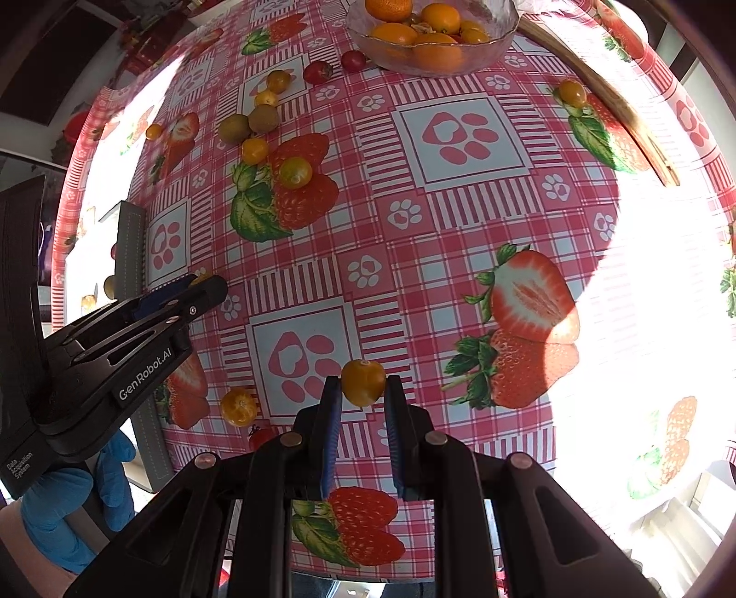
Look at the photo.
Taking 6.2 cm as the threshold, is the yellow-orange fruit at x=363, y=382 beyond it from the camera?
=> Yes
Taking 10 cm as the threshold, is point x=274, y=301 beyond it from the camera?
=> Yes
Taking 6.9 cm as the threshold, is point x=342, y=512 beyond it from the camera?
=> Yes
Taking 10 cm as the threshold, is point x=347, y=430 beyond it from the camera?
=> Yes
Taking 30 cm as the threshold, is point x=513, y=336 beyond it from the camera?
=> No
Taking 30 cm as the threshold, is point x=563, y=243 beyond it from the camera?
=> No
